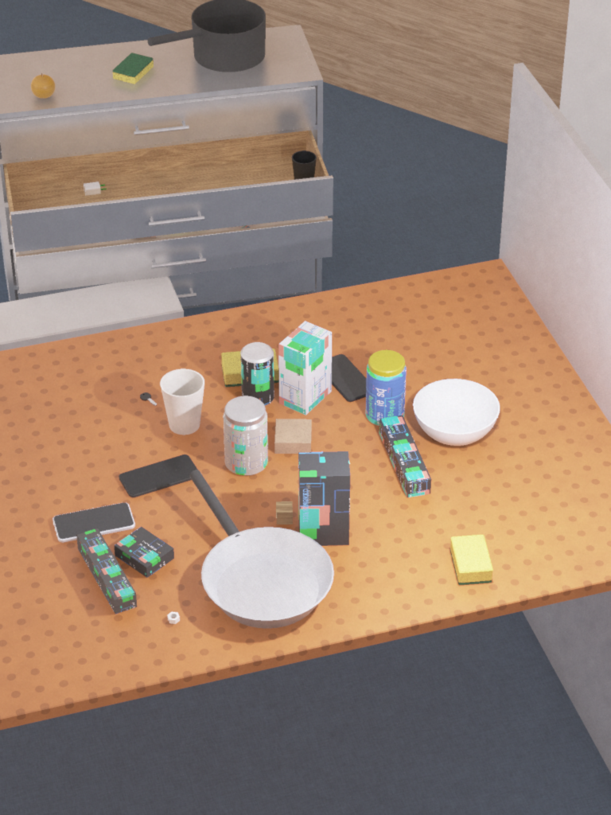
distance camera the jar at pixel x=245, y=435
Use metres.
around 3.79m
hey which is further back, the spot at x=570, y=803 or the pan at pixel x=263, y=571
the spot at x=570, y=803
What's the depth of the sponge at pixel x=471, y=559 in this frame, in metres?
around 3.63m
How far off is the bowl at pixel x=456, y=411 from whoever took this picture, in metres?
around 3.99m
Estimate how far the pan at pixel x=263, y=571 lies from the bowl at pixel x=456, y=411 in the physical scene. Use metres.
around 0.59m
